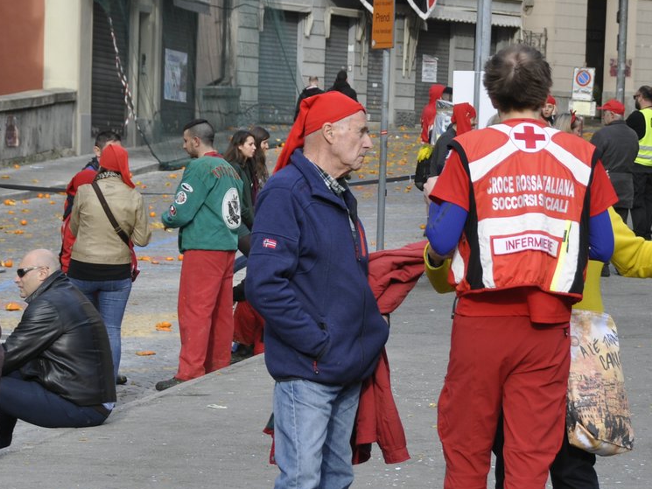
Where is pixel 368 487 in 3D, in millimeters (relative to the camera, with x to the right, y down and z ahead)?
(194, 1126, 8264)

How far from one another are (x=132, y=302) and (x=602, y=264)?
11218 millimetres

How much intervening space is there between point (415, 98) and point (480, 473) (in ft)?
152

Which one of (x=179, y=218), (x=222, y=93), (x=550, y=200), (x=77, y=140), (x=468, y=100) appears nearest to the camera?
(x=550, y=200)

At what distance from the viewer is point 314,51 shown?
5023 centimetres

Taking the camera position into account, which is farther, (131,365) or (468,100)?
(468,100)

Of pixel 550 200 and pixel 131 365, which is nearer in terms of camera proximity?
pixel 550 200

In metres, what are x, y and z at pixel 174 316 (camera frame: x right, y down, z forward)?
(-1.32, 0.63, 15.67)

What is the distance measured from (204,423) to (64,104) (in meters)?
24.3

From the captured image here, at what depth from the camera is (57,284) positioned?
9.69 m

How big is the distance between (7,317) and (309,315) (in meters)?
9.81

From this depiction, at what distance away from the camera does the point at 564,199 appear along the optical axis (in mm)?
5493

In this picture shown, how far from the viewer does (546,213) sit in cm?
548

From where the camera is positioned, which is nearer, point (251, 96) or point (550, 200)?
point (550, 200)

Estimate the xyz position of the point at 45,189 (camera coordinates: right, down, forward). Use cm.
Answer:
(-287, -56, 1863)

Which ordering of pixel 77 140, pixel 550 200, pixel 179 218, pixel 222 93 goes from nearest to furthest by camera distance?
pixel 550 200 → pixel 179 218 → pixel 222 93 → pixel 77 140

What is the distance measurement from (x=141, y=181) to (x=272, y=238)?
73.0ft

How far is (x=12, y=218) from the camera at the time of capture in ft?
77.2

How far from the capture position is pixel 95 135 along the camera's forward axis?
42.8 ft

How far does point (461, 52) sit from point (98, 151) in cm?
4111

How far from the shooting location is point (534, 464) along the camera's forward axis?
18.1 ft

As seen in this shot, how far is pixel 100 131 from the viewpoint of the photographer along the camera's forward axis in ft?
41.5

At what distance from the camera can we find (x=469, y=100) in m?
18.9
